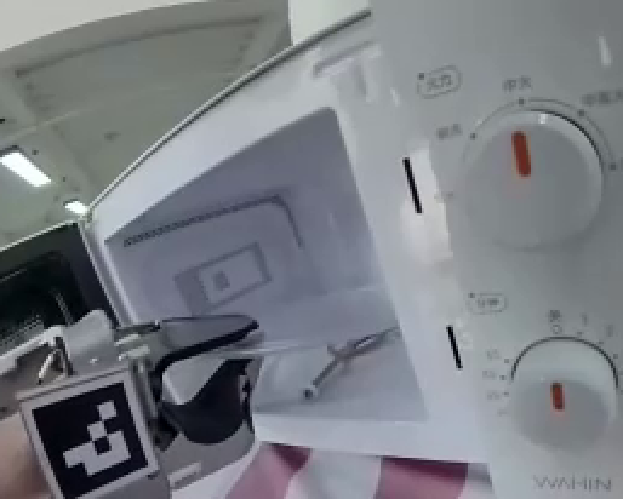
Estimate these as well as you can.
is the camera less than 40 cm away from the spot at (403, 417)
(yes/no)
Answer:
yes
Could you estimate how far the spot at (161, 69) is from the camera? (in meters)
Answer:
2.729
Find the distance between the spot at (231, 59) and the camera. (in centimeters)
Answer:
292.4
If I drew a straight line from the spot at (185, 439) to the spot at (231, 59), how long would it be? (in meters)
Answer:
3.193
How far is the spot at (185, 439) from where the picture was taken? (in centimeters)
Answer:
19.1
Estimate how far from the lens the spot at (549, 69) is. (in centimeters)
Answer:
8.5
